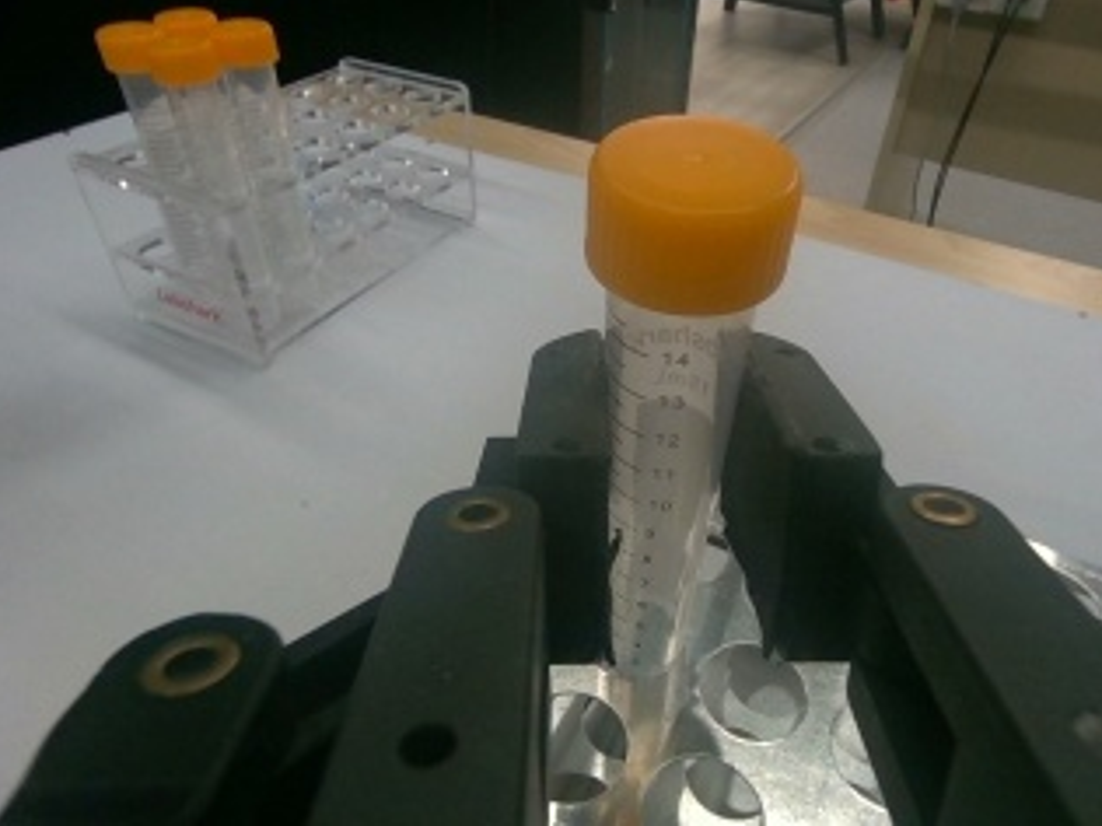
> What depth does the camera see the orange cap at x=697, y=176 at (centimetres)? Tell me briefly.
The orange cap at x=697, y=176 has a depth from the camera of 6.3 cm.
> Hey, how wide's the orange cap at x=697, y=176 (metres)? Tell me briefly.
The orange cap at x=697, y=176 is roughly 0.018 m across.
